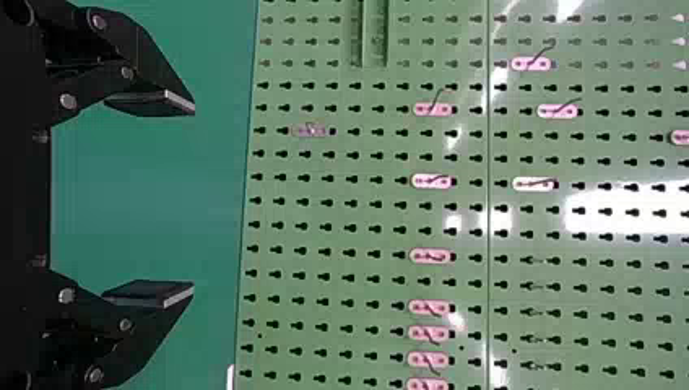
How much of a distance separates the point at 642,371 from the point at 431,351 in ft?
1.32

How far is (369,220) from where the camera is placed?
0.73 metres

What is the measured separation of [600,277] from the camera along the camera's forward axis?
0.69 m

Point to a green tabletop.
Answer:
(147, 195)

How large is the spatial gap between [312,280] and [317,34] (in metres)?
0.54

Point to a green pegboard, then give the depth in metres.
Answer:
(366, 236), 0.733 metres

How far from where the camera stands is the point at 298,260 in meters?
0.74

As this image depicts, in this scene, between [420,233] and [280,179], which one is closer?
[420,233]

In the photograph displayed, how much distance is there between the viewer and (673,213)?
27.02 inches

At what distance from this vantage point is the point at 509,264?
0.70 meters

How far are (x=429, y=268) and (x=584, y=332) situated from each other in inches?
12.58

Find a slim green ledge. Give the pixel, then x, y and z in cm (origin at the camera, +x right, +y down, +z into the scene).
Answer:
[374,31], at (6.8, -36.6, 77.2)

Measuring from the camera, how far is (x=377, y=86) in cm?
78.0

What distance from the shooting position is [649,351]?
0.67 m

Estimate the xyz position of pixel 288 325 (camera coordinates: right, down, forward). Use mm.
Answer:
(-114, 267, 727)

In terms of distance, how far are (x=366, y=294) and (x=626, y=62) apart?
2.376ft

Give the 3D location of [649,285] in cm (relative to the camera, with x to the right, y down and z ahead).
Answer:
(59.6, 17.1, 67.8)

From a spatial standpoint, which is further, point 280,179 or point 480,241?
point 280,179

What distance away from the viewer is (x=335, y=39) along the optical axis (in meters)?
0.79
